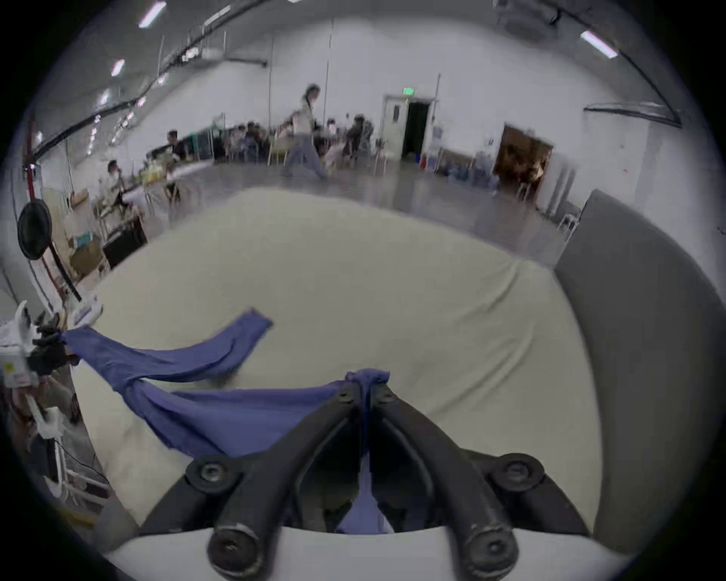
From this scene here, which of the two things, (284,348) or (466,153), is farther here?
(466,153)

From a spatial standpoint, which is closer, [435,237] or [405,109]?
[435,237]

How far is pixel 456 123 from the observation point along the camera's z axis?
173.17 inches

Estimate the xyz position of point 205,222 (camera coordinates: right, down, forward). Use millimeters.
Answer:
(-909, -393, 990)

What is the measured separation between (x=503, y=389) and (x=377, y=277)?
1.669ft

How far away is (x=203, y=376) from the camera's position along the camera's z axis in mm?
377

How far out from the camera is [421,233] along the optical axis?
3.408 feet

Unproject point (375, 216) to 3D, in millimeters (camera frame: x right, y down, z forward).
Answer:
(69, -419, 1166)

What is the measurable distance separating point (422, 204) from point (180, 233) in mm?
3511

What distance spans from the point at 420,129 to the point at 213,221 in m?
6.334

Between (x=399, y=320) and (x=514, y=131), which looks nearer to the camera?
(x=399, y=320)

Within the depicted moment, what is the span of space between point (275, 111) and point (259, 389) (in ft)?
30.122

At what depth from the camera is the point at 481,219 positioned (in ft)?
11.109

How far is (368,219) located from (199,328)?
36.69 inches

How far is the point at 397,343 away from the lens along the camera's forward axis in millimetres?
517

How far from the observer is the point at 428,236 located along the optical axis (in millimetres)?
1016

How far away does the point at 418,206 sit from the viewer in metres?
3.311

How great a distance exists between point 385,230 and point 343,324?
634 millimetres

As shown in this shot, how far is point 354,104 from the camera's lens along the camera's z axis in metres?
4.993

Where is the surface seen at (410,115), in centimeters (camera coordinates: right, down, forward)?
(138.5, -506.3, 478.5)

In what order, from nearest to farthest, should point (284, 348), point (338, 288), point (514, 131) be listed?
point (284, 348) → point (338, 288) → point (514, 131)

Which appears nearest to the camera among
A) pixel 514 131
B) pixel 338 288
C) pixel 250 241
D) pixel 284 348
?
pixel 284 348

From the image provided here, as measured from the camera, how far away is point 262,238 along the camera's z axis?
87.2cm
